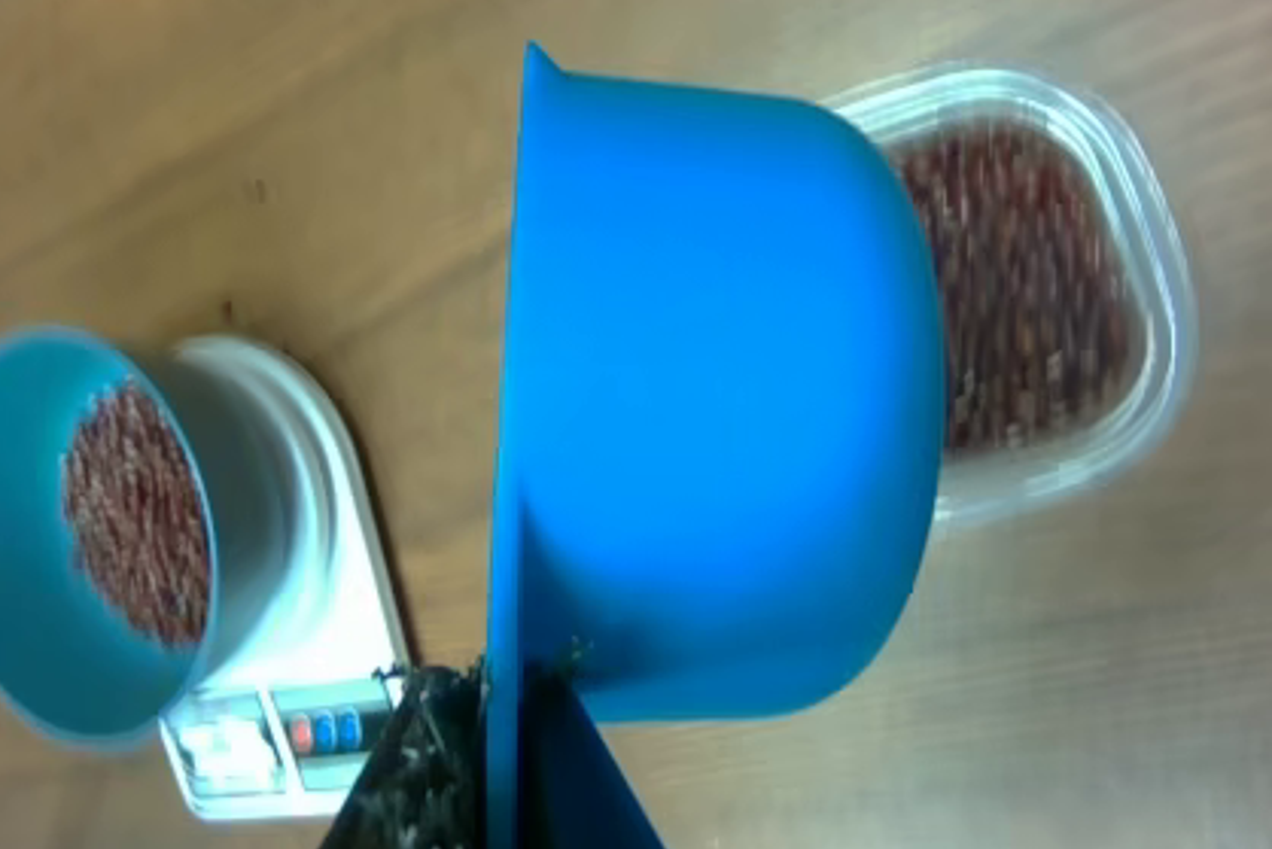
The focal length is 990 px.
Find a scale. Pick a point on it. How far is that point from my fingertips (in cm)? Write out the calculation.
Where the fingertips would meet: at (513, 720), depth ~ 9.5 cm
Scale: at (269, 731), depth ~ 45.5 cm
Ahead = object depth - fingertip depth = 45.5 - 9.5 = 36.0 cm
Right of the fingertips ~ -11.4 cm
Down from the fingertips ~ 13.8 cm
Straight-line distance = sqrt(ahead**2 + right**2 + down**2) = sqrt(36.0**2 + (-11.4)**2 + 13.8**2) = 40.2 cm
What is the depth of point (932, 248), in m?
0.293
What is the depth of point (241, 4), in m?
0.462
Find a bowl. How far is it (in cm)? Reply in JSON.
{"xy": [80, 670], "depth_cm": 43.0}
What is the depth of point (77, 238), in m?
0.523
